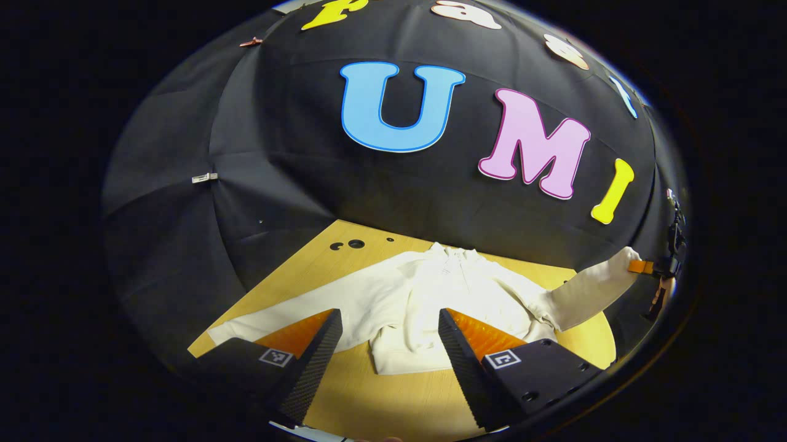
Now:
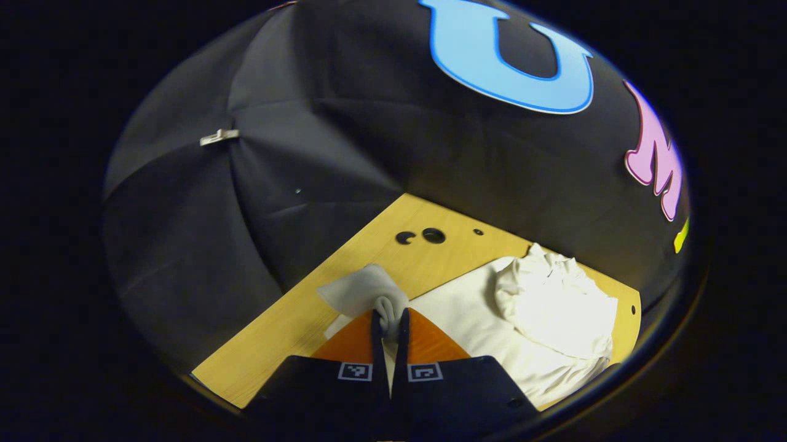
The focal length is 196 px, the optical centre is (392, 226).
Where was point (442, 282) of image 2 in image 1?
[361, 269]
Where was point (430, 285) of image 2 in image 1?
[351, 273]
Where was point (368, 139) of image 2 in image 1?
[307, 182]
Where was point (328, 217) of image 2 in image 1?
[283, 240]
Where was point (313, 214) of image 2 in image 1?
[272, 238]
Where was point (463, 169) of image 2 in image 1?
[368, 197]
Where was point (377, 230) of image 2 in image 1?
[316, 245]
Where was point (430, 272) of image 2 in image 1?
[353, 264]
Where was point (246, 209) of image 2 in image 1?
[224, 234]
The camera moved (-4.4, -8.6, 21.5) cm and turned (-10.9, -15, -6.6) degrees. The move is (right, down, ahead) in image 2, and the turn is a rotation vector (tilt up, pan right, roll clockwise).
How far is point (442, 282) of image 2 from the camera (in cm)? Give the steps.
Same point in image 1: (361, 269)
Lens distortion: too large to triangulate
Depth ≈ 33.7 cm
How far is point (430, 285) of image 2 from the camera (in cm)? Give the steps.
Same point in image 1: (351, 273)
Lens distortion: too large to triangulate
Depth ≈ 32.9 cm
